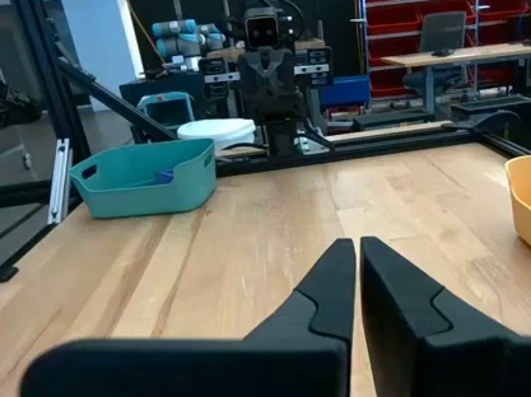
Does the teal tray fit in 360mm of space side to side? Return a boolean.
true

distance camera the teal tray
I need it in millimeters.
704mm

